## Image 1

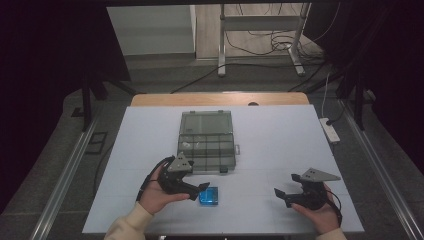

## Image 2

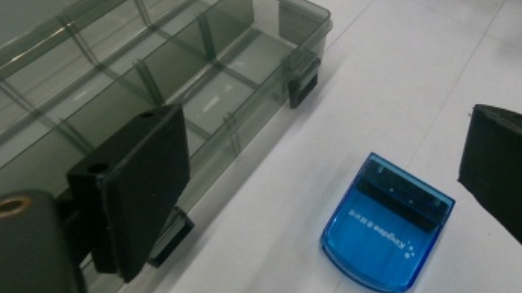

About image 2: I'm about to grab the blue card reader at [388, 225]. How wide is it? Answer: 1.9 inches.
